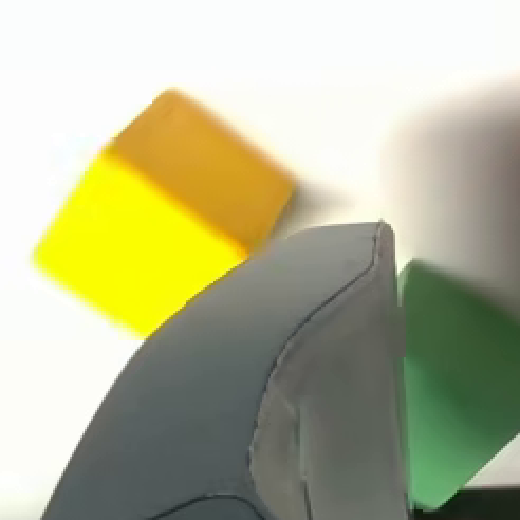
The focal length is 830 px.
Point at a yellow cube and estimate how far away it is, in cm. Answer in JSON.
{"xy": [180, 199], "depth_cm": 18.0}
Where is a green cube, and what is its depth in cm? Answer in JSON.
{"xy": [466, 360], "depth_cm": 20.4}
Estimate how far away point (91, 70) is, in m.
0.21
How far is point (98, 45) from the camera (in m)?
0.20
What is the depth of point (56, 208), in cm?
23.2
